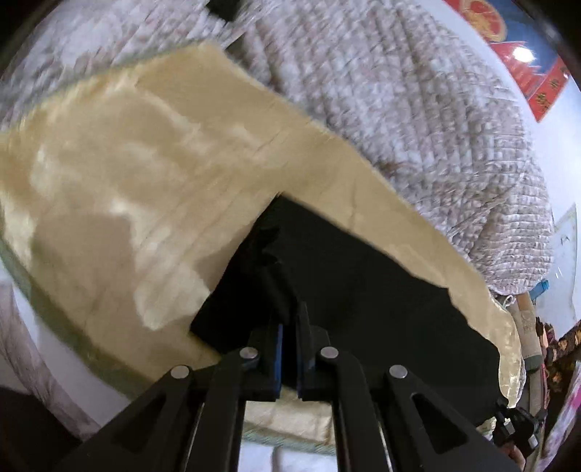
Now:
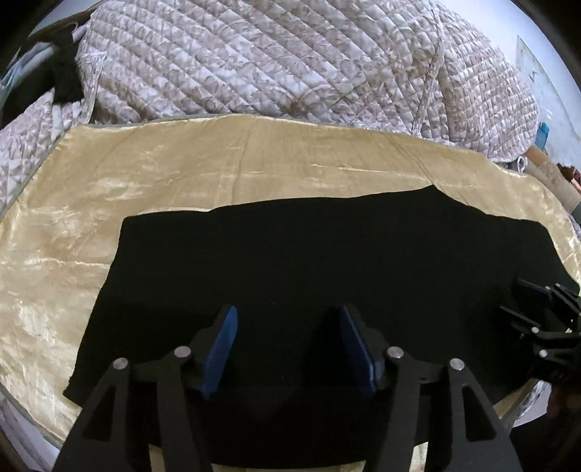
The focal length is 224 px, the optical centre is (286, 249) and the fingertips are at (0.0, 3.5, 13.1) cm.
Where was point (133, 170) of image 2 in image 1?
[266, 138]
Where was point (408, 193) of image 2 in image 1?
[433, 286]
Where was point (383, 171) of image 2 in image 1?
[424, 261]
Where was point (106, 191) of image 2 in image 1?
[239, 139]
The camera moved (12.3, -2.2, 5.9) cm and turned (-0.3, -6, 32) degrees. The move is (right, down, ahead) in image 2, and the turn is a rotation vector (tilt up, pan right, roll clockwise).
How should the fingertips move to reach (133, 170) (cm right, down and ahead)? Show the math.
In image 1: (266, 138)
Lens distortion: too large to triangulate
Estimated depth: about 23.0 cm
Right of the camera: about -20.1 cm
Down from the camera: about -10.4 cm
From the fingertips = (right, down, depth) - fingertips = (-20.1, -10.4, 23.0) - (0.0, 3.5, 13.1) = (-20.1, -13.9, 9.9) cm
Between the fingers? no
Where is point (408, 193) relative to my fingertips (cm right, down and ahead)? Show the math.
In image 1: (433, 286)
Lens distortion: too large to triangulate
Estimated depth: about 20.7 cm
Right of the camera: about 12.9 cm
Down from the camera: about -5.9 cm
From the fingertips = (right, down, depth) - fingertips = (12.9, -5.9, 20.7) - (0.0, 3.5, 13.1) = (12.9, -9.4, 7.6) cm
Between the fingers? no
